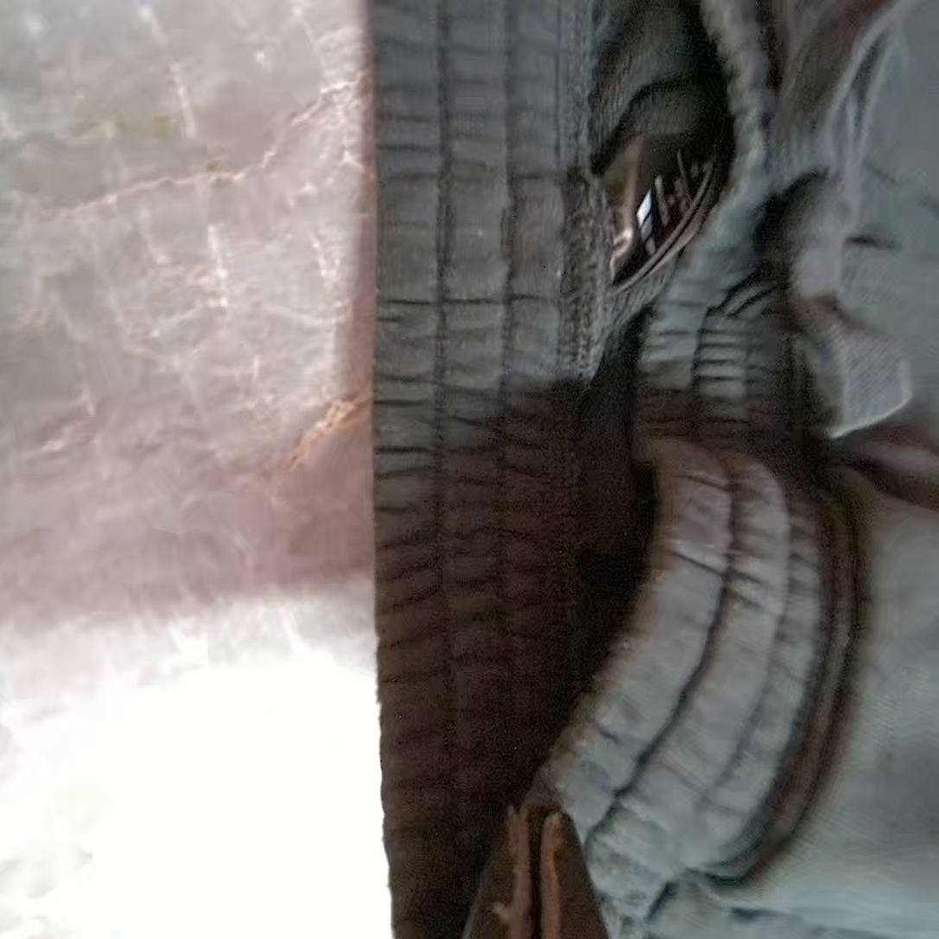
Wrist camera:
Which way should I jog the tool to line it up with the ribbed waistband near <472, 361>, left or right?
It's left for the ribbed waistband near <472, 361>.
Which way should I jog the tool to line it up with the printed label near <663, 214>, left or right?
It's right for the printed label near <663, 214>.
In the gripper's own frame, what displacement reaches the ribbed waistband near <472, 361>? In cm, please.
Move 1.2 centimetres left, 5.7 centimetres up and 7.2 centimetres forward.
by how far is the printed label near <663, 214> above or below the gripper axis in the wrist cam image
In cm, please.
8.5 centimetres up in the wrist view.
